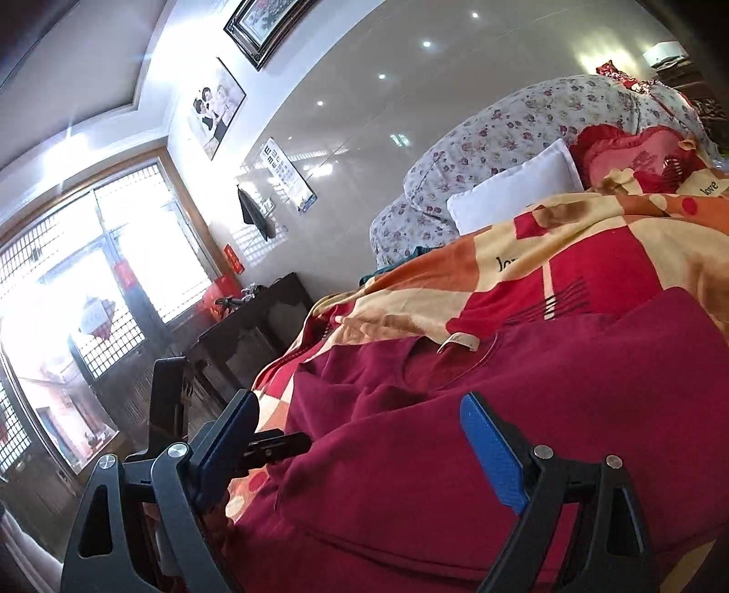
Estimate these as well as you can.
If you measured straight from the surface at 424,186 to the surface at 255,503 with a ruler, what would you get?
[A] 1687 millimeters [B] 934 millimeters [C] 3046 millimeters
[B] 934 millimeters
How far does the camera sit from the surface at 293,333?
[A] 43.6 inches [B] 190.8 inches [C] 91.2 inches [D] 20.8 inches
[C] 91.2 inches
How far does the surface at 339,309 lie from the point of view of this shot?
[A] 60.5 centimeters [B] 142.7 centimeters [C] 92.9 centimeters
[A] 60.5 centimeters
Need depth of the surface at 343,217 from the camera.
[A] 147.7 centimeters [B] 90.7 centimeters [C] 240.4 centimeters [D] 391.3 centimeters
[A] 147.7 centimeters
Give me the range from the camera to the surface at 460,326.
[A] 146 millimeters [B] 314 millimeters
[B] 314 millimeters
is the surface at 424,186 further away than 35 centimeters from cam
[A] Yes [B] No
[A] Yes
